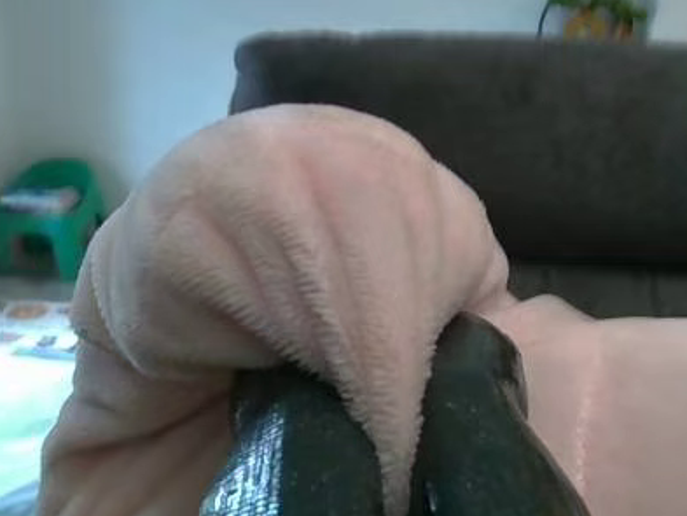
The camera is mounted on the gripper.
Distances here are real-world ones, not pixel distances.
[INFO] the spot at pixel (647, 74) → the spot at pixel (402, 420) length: 72 cm.
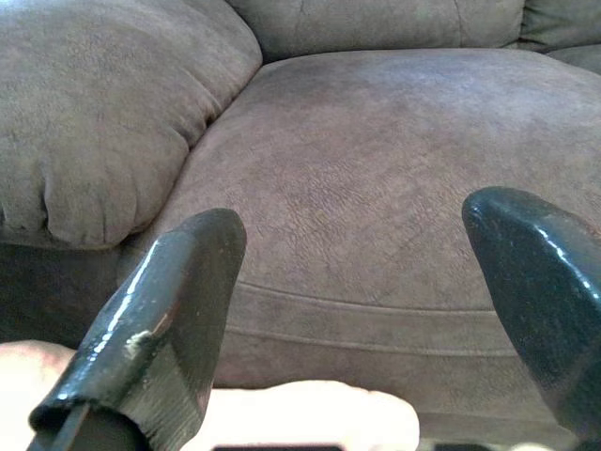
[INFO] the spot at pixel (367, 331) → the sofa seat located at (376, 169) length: 13 cm.
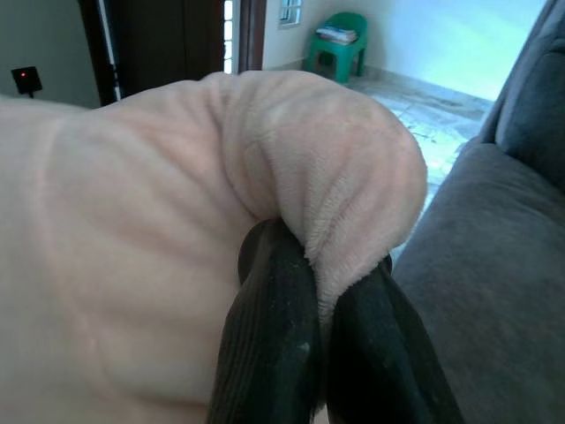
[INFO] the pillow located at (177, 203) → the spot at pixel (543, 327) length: 36 cm.
